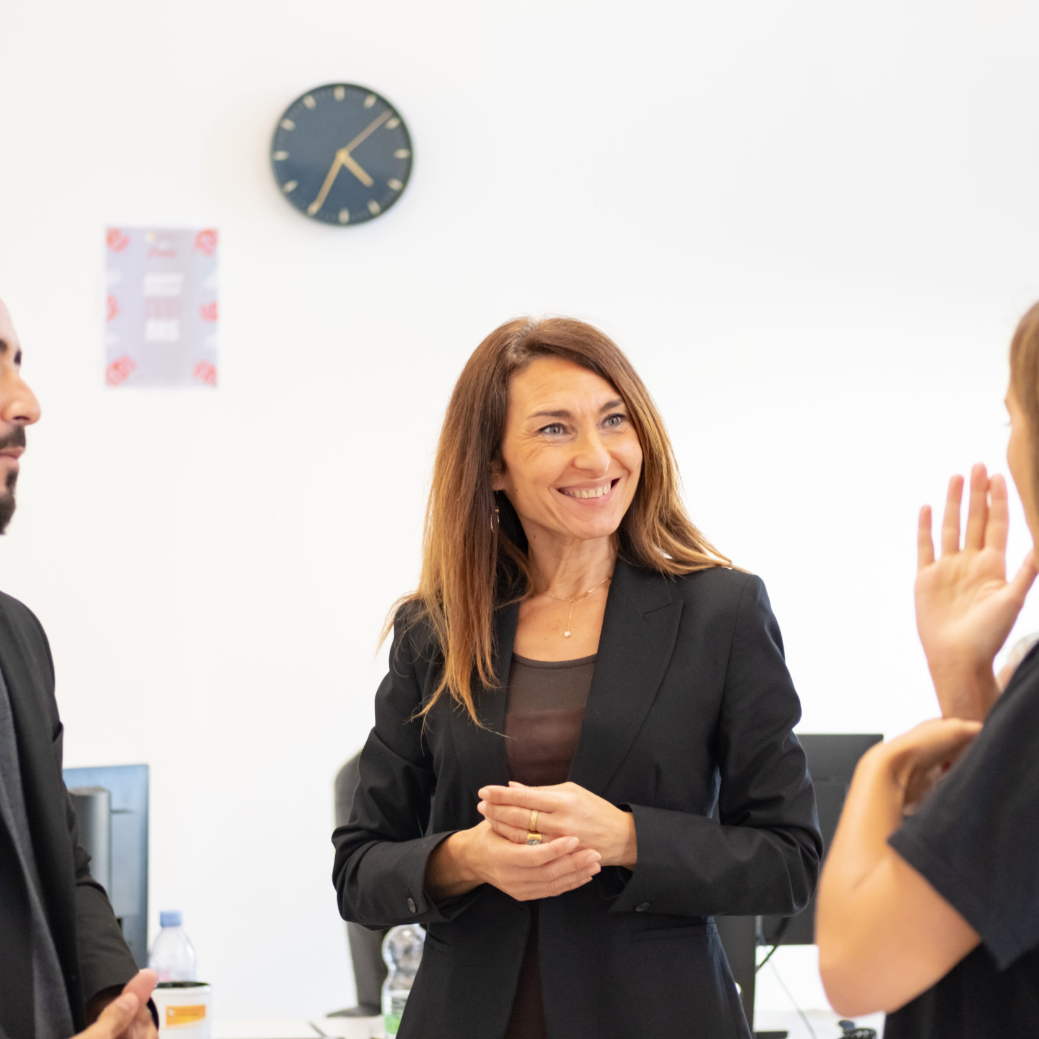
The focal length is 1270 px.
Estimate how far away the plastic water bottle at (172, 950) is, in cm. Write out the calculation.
Endpoints: (172, 910), (172, 981)
True span ≈ 15.6 cm
Span in pixels = 981 - 910 = 71 px
Distance from the camera = focal length · true span / span in pixels = 1270 · 15.6 / 71 = 279.0 cm
